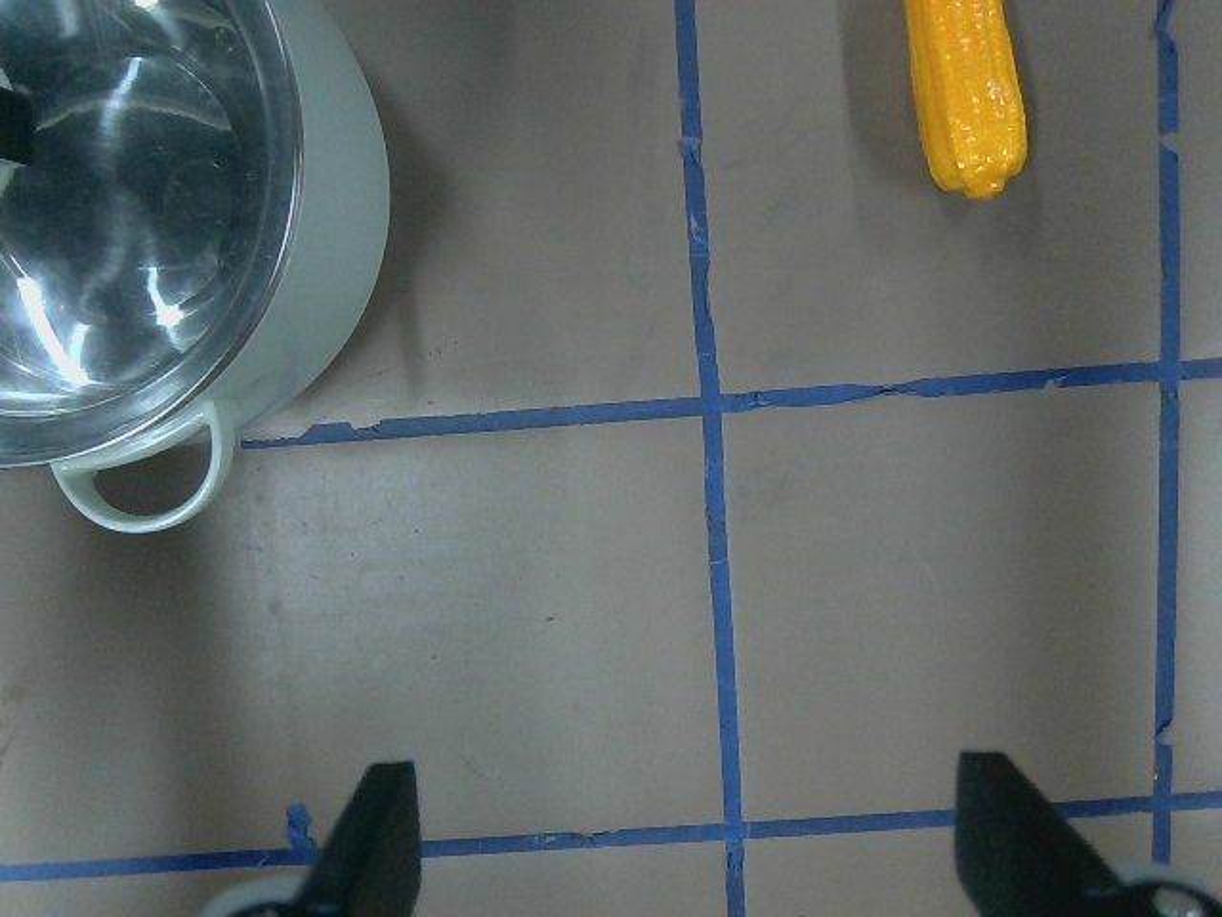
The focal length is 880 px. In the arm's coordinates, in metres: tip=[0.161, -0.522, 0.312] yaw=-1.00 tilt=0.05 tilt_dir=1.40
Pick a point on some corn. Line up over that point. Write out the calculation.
Corn: at (965, 75)
Where the gripper would land: (659, 531)
Offset right in the picture ≈ 0.140 m
Offset up in the picture ≈ 0.216 m
Picture right, in the arm's axes = (cos(yaw), sin(yaw)) = (cos(-1.00), sin(-1.00)) = (0.540, -0.841)
Picture up, in the arm's axes = (-sin(yaw), cos(yaw)) = (0.841, 0.540)
Move = offset right × picture right + offset up × picture up = 0.140 × (0.540, -0.841) + 0.216 × (0.841, 0.540) = (0.257, -0.001) m
New position = tip + move = (0.161, -0.522) + (0.257, -0.001) = (0.418, -0.523) m
Distance to move = √(0.257² + (-0.001)²) = 0.257 m
Already lined up (within 0.02 m)? 0.257 ≥ 0.02, so no
